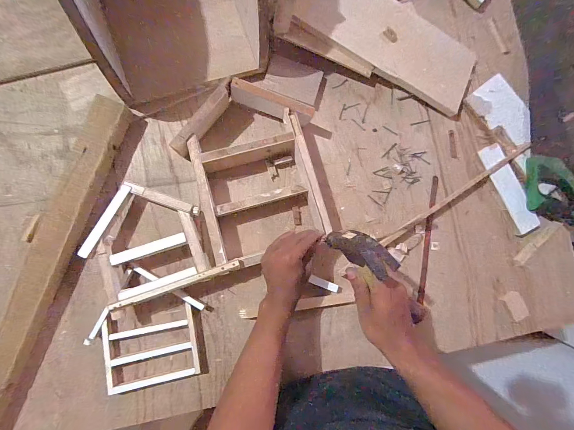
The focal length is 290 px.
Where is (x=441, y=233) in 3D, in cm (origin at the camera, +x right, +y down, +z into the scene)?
(33.7, 4.0, 62.8)

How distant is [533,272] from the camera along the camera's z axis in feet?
2.092

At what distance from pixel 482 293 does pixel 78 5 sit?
2.922 ft

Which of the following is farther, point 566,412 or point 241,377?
point 566,412

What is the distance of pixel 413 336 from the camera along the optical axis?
0.410 m

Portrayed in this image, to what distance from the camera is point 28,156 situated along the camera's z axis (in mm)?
553

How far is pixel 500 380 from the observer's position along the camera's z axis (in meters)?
1.054

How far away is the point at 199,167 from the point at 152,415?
455mm

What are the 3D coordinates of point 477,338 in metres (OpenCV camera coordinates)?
(0.407, 0.263, 0.612)

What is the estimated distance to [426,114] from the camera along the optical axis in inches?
25.78

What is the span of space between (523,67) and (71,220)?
3.350 feet

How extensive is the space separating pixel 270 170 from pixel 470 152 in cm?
45.7

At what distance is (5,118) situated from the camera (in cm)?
57.1

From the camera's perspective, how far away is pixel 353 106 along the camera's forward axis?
0.640 m

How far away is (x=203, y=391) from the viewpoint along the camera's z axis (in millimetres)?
520

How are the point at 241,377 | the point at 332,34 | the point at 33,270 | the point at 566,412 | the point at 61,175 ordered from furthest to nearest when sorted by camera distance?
1. the point at 566,412
2. the point at 332,34
3. the point at 61,175
4. the point at 33,270
5. the point at 241,377

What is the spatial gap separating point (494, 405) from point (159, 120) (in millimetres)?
1415

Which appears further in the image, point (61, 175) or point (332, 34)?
point (332, 34)

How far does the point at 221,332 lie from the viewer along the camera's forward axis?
54.0 cm

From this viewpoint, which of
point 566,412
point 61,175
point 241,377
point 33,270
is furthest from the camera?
point 566,412

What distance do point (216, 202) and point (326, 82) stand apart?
36.0 cm

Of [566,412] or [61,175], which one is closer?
[61,175]

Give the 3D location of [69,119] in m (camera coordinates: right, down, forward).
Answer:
(-0.431, -0.190, 0.566)
